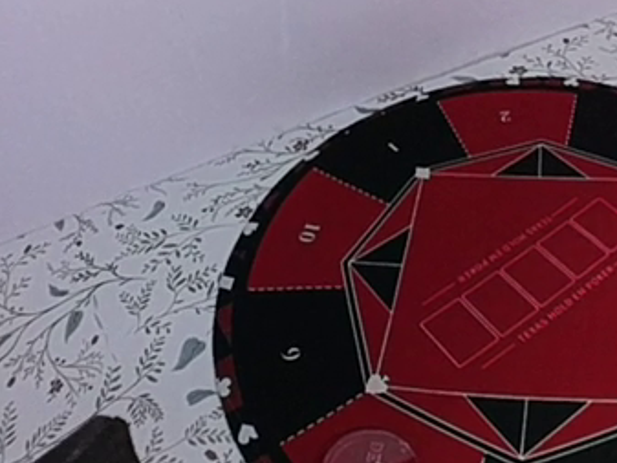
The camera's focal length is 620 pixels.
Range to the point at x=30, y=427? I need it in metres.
0.447 m
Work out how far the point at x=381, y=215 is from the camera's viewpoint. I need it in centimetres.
51.0 cm
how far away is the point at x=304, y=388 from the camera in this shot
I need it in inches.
16.7 in
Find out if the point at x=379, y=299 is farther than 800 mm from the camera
no
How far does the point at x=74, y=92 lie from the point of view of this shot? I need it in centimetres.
51.5 cm
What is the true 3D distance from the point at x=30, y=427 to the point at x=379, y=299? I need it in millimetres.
292 mm
